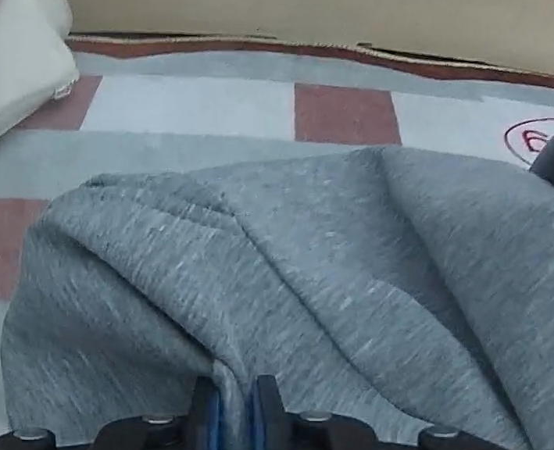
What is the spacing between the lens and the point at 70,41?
405 millimetres

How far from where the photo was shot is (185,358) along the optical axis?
0.142 metres

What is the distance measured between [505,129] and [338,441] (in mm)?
345

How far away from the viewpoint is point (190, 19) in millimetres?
404

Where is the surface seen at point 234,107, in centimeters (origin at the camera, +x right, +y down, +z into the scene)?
(-2.6, -7.5, 36.8)

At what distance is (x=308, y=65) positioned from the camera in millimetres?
417

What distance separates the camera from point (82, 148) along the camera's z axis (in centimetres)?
32.7

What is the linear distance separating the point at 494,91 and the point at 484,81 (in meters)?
0.013

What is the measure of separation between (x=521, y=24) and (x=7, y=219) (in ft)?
1.231

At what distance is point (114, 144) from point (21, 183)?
0.059 m

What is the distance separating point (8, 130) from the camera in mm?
334

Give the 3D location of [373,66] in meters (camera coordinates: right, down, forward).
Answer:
(0.073, -0.120, 0.428)

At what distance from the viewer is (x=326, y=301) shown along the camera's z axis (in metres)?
0.153

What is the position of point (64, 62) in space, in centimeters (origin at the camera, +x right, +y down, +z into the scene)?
(-13.5, -10.8, 35.3)

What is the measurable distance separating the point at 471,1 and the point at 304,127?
167 millimetres

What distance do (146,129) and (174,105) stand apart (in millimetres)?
30

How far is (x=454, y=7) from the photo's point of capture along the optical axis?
0.395 meters

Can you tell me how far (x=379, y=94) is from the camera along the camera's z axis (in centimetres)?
39.6
